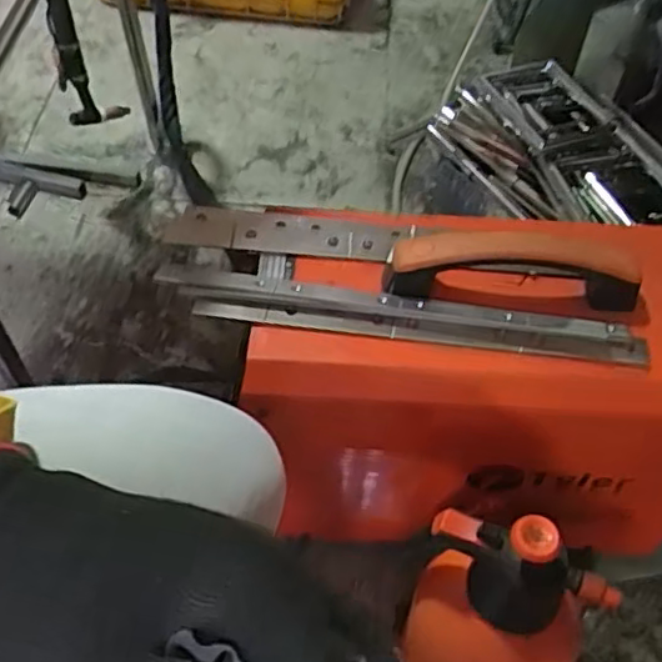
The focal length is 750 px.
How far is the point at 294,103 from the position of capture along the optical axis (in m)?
1.376

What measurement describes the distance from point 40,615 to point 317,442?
0.433 meters

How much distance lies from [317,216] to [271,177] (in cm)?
65.9

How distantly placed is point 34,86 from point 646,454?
128.0cm

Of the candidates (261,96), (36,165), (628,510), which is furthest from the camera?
(261,96)

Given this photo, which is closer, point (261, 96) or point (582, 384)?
point (582, 384)

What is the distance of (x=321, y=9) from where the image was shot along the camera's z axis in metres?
1.554

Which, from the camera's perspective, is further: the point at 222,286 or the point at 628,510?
the point at 628,510

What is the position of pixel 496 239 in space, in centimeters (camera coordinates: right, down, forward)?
(12.8, -7.1, 57.8)

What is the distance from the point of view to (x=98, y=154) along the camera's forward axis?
1324 millimetres

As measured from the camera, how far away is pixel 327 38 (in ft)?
5.112

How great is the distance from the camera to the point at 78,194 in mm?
1224

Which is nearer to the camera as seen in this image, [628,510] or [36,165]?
[628,510]

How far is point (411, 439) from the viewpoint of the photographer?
0.631m

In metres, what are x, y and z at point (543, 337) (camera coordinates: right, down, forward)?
(0.166, 0.005, 0.584)

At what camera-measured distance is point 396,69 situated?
1.444 m

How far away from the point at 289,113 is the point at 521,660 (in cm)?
106.3

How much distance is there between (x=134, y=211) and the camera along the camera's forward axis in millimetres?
1197

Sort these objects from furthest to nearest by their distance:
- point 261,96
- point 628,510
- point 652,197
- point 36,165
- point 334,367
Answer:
point 261,96 > point 36,165 > point 652,197 > point 628,510 > point 334,367

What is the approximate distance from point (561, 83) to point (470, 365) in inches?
22.75

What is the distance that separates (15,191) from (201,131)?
0.328 m

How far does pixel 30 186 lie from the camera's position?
4.060ft

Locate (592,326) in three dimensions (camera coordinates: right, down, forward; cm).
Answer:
(20.4, -0.3, 58.5)
